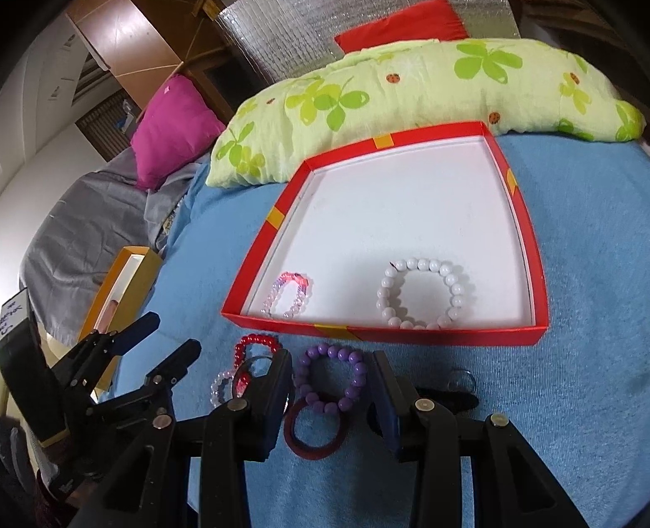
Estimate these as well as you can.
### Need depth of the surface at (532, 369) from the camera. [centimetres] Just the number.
10.8

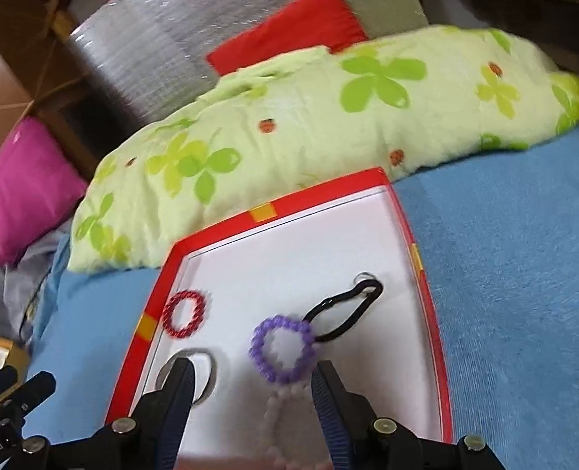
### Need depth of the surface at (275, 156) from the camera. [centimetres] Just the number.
33.3

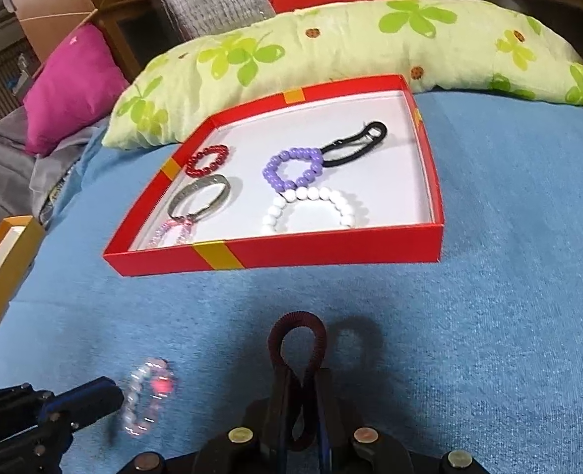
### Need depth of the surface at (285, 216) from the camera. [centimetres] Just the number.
22.3

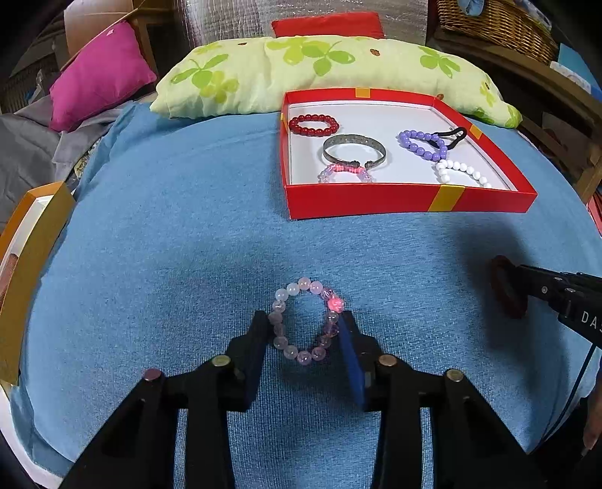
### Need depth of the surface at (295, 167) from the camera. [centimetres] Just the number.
20.6

